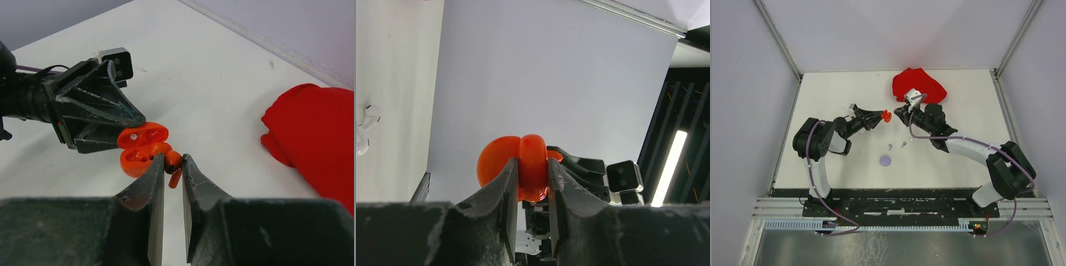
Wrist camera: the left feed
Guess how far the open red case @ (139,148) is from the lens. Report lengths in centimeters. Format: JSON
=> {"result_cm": 19.2}
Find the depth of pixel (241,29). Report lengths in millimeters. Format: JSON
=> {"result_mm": 550}
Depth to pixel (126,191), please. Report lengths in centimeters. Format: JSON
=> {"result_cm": 8.5}
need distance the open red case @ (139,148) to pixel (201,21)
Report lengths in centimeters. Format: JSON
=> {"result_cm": 52.0}
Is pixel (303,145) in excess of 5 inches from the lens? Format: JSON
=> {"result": true}
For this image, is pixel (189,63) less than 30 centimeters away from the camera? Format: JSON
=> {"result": false}
